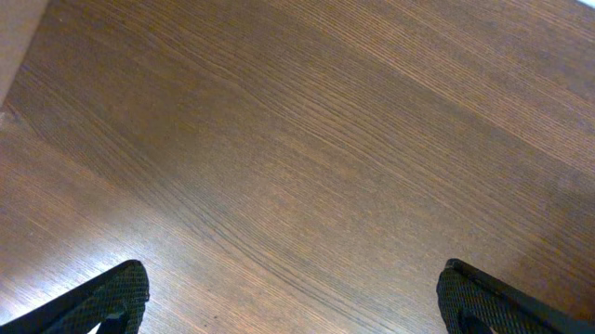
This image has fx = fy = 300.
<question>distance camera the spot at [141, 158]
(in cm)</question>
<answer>Approximately 36.5 cm.</answer>
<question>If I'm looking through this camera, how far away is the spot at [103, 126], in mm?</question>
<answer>Approximately 369 mm.</answer>
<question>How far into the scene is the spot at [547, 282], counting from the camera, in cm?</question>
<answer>Approximately 32.1 cm.</answer>
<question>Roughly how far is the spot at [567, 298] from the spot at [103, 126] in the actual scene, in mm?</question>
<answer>Approximately 563 mm.</answer>
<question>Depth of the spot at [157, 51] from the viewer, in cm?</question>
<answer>Approximately 35.9 cm.</answer>
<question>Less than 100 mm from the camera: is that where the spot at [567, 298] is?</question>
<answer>No.</answer>
